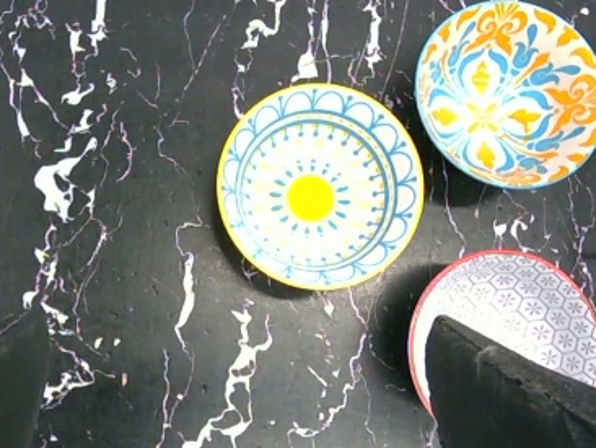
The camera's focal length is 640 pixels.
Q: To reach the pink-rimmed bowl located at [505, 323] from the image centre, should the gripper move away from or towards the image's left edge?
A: away from
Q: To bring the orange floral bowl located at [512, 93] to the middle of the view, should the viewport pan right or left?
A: right
